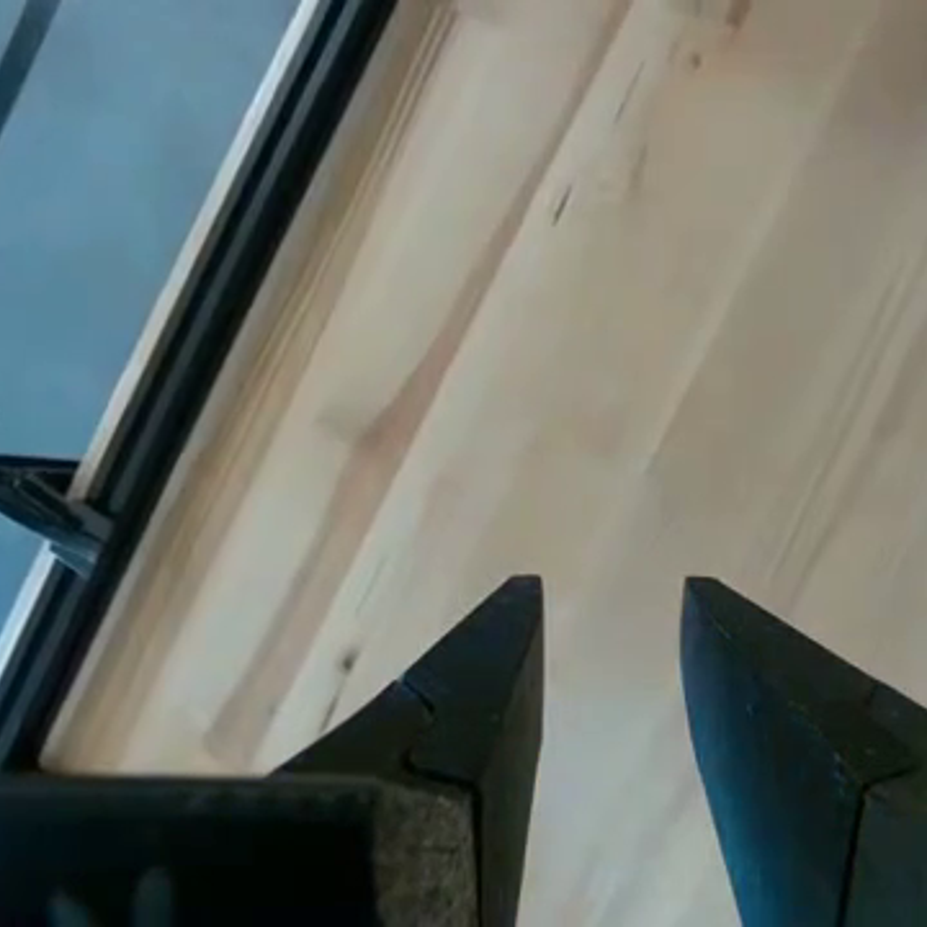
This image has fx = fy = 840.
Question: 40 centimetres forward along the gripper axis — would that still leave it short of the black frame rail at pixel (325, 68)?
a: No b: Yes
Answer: a: No

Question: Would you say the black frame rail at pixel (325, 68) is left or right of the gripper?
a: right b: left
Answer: b: left

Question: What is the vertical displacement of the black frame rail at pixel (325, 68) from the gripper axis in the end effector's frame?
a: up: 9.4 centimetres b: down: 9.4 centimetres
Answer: a: up: 9.4 centimetres

